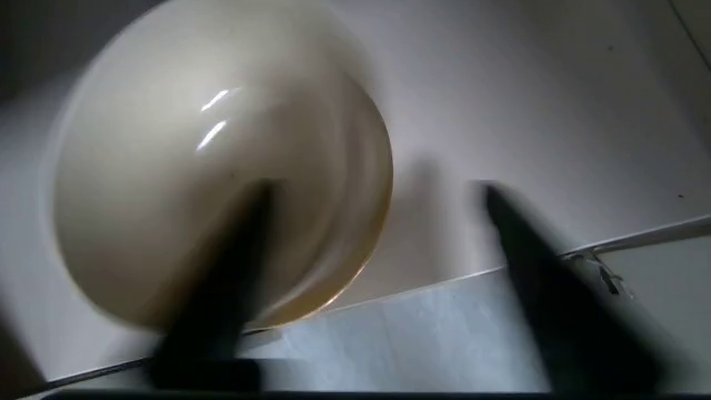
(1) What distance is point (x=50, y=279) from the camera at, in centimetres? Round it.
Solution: Close to 26 cm.
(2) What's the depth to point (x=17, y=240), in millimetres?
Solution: 274 mm or so.
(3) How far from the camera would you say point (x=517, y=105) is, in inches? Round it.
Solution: It's roughly 7 in from the lens.
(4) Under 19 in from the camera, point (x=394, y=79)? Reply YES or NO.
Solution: YES
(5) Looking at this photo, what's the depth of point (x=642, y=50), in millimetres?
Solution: Roughly 174 mm.
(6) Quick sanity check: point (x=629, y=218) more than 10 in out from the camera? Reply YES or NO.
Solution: NO
